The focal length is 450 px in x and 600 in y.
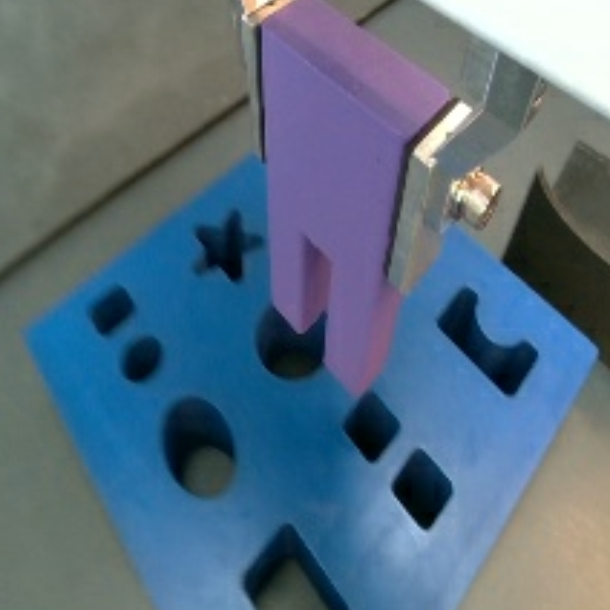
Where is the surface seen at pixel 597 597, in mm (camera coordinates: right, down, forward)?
(153, 114, 235)

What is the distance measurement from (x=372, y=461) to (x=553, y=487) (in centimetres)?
10.5

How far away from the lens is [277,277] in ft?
0.627

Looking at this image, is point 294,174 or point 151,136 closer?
point 294,174

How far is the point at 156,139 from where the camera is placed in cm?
37.8

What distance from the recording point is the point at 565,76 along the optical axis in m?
0.068

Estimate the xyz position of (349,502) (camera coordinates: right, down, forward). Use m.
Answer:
(0.021, 0.068, 0.209)

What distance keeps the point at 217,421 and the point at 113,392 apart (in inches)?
2.13

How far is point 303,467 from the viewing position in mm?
216

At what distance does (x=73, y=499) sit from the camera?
26.0 cm

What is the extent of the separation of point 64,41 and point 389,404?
0.312 meters

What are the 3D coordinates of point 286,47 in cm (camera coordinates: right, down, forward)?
(-0.5, -5.4, 12.3)

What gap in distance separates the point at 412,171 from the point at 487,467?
147mm

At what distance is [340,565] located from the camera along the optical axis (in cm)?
19.7

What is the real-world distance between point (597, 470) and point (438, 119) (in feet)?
0.765

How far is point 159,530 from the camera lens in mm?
204

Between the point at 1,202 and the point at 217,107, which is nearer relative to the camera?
the point at 1,202

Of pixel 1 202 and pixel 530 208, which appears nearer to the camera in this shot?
pixel 530 208

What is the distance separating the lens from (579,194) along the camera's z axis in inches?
13.50

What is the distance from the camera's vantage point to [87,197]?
35.2 centimetres

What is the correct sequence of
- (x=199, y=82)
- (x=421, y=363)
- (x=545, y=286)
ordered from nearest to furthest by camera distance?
(x=421, y=363) → (x=545, y=286) → (x=199, y=82)

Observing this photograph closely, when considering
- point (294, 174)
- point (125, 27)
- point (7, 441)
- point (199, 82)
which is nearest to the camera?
point (294, 174)

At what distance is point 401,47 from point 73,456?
1.347ft
